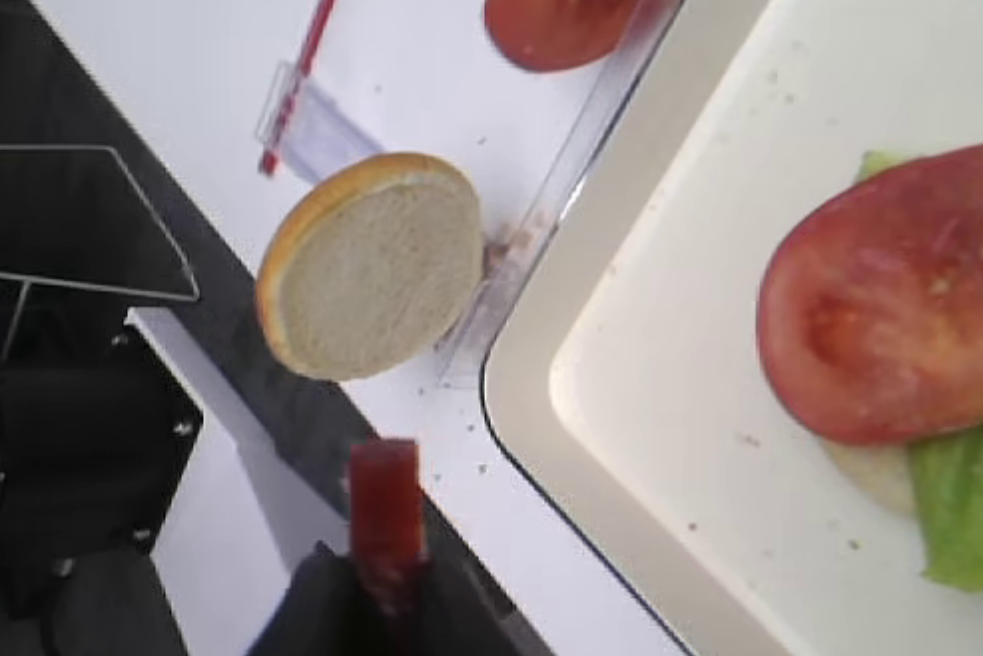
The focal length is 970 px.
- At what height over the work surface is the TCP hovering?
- 7.5 inches
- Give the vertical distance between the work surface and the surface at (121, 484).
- 2.3 inches
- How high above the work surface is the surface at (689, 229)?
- 0.0 inches
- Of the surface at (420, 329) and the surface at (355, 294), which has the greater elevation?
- the surface at (355, 294)
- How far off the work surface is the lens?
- 10.7 inches
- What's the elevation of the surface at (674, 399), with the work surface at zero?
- 0.0 inches
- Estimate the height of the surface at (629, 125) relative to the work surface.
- 0.9 inches
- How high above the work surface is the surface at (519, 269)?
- 1.1 inches
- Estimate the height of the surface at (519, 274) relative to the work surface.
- 1.1 inches
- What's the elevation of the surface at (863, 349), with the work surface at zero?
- 1.2 inches
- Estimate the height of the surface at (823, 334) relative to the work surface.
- 1.2 inches
